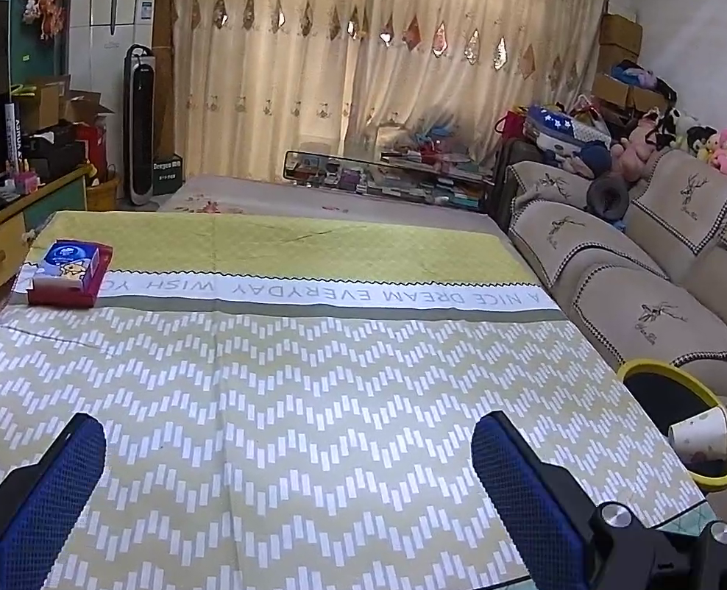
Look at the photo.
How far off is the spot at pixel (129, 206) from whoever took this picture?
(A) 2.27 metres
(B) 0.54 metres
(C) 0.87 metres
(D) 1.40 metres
(A) 2.27 metres
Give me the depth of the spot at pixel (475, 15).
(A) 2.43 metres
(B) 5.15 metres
(A) 2.43 metres
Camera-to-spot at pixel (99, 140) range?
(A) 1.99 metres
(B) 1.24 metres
(A) 1.99 metres
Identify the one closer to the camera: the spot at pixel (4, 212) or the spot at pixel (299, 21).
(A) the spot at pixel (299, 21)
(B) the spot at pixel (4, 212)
(B) the spot at pixel (4, 212)
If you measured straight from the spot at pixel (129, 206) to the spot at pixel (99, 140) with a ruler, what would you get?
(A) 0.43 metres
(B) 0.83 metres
(A) 0.43 metres
